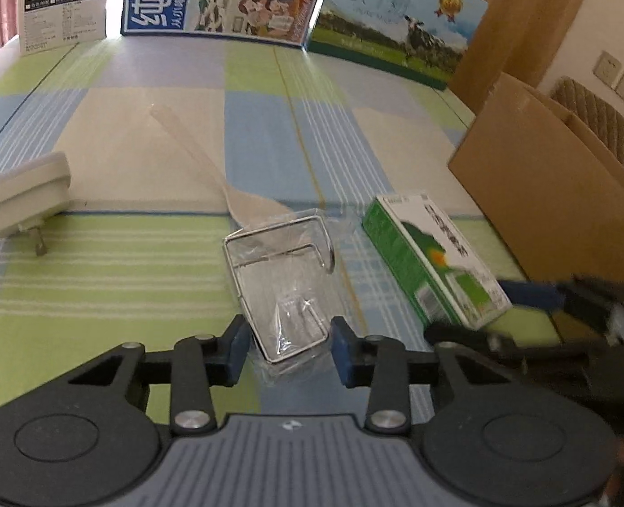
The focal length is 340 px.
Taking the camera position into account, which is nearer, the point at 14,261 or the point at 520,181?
the point at 14,261

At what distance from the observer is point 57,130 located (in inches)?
8.14

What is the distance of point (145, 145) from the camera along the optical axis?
22.6cm

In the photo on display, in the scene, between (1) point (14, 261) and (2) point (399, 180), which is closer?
(1) point (14, 261)

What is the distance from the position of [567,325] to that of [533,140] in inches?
6.55

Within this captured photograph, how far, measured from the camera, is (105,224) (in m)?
0.177

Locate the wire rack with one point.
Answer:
(282, 280)

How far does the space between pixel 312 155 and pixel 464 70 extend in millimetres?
646

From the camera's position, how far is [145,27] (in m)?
0.341

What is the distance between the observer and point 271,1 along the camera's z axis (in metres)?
0.367

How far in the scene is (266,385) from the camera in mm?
151

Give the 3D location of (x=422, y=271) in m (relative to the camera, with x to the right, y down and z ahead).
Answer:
(0.069, 0.011, 0.201)

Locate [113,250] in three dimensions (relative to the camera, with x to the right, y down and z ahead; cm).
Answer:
(-11.4, -0.1, 16.9)

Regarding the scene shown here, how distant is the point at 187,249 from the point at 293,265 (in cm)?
7.0

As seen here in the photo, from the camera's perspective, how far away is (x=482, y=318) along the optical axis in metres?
0.181

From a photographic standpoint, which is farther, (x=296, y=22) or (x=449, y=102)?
(x=449, y=102)

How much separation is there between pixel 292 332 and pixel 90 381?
90 mm

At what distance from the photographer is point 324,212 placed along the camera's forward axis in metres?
0.240
